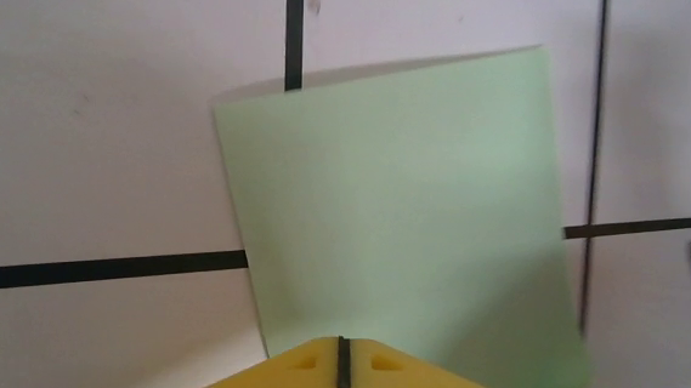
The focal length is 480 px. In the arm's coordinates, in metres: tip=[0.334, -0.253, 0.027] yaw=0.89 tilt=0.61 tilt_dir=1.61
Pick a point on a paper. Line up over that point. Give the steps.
Paper: pixel (397, 207)
Going straight down, the gripper lands at: (306, 330)
Offset right in the image: about 0.024 m
Offset up in the image: about 0.027 m
Image right, in the arm's axes = (cos(yaw), sin(yaw)) = (cos(0.89), sin(0.89)) = (0.629, 0.777)
Image up, in the arm's axes = (-sin(yaw), cos(yaw)) = (-0.777, 0.629)
Move = offset right * image right + offset up * image up = 0.024 * (0.629, 0.777) + 0.027 * (-0.777, 0.629) = (-0.006, 0.036) m
Target = tip + move = (0.334, -0.253) + (-0.006, 0.036) = (0.328, -0.217) m
Distance to move = sqrt((-0.006)^2 + 0.036^2) = 0.036 m
Lined up to begin with (within 0.02 m)? 0.036 >= 0.02, so no
